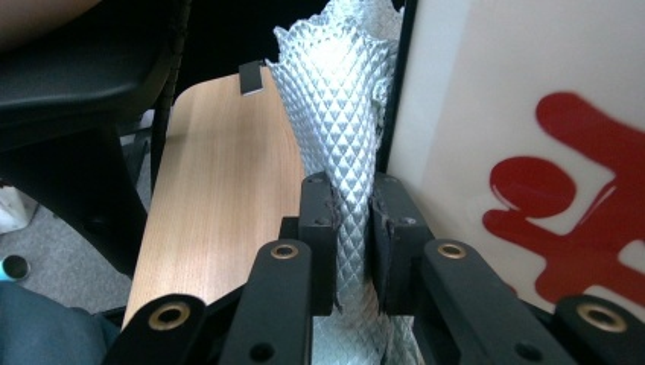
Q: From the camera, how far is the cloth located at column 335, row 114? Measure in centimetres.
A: Approx. 8.7 centimetres.
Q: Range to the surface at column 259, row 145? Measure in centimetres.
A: Approx. 25.6 centimetres.
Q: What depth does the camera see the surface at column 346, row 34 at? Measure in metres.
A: Approx. 0.087 metres.
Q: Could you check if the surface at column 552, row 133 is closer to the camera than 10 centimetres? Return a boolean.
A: True
